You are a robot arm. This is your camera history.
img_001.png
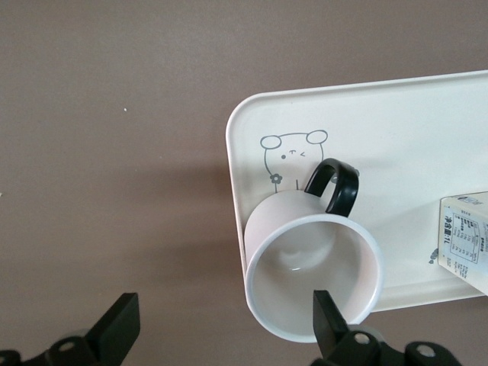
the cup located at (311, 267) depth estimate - 28.3 cm
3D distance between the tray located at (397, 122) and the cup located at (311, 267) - 15.3 cm
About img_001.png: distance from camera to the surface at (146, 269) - 27.7 cm
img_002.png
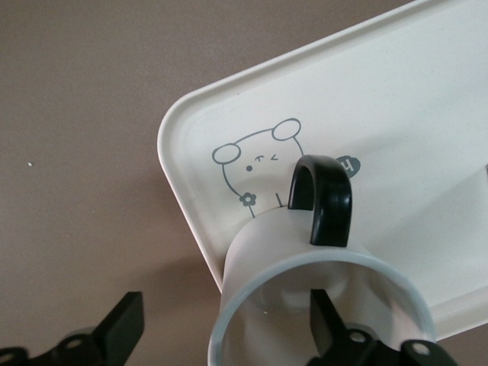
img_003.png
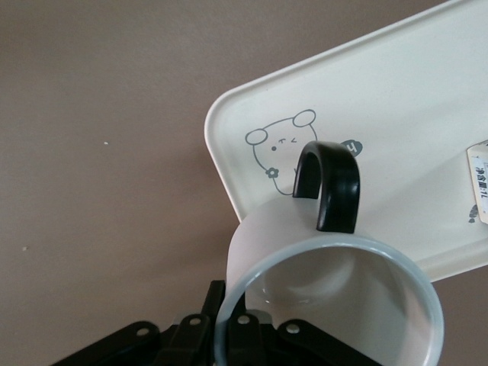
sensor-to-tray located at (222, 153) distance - 24.2 cm
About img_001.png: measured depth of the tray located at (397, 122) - 26.0 cm
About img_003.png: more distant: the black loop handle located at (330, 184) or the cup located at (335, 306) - the cup
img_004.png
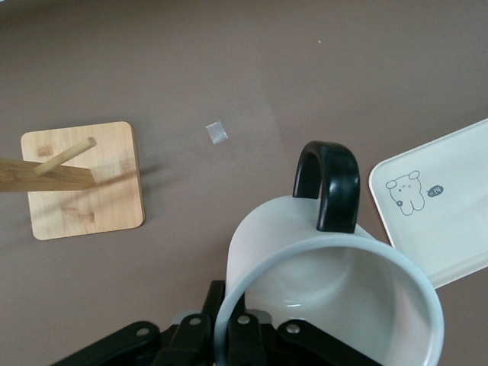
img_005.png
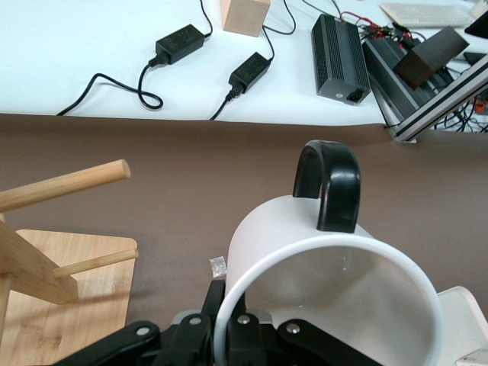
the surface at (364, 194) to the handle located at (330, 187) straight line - 55.5 cm
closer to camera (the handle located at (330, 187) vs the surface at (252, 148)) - the handle located at (330, 187)
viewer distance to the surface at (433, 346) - 12.7 cm
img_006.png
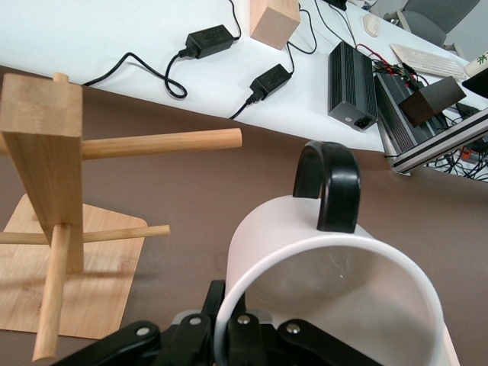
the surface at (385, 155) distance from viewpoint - 79.2 cm
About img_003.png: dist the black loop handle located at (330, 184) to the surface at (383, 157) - 14.8 cm
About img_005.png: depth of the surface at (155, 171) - 50.7 cm
